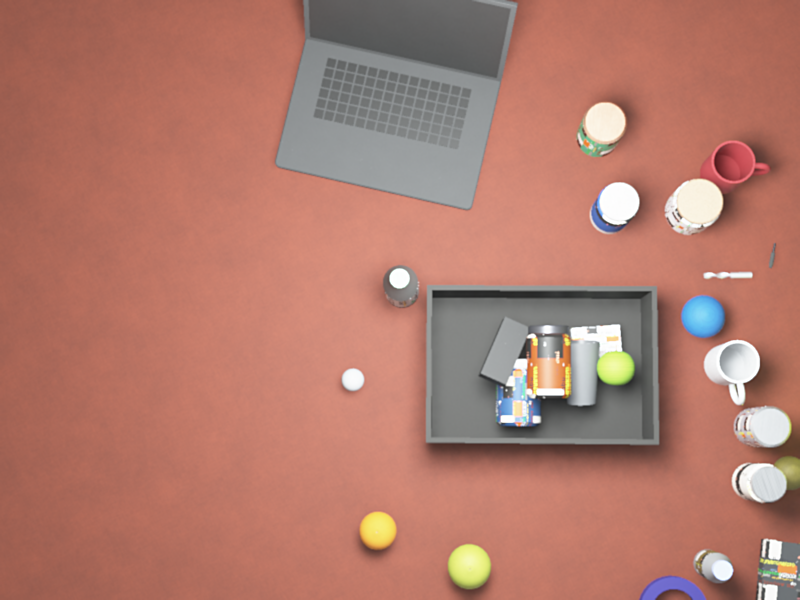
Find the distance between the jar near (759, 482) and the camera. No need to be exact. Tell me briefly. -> Measured from the camera, the jar near (759, 482) is 2.0 m away.
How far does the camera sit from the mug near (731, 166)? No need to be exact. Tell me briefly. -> The distance between the lens and the mug near (731, 166) is 2.2 m.
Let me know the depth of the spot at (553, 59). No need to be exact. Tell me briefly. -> Measured from the camera, the spot at (553, 59) is 2.3 m away.
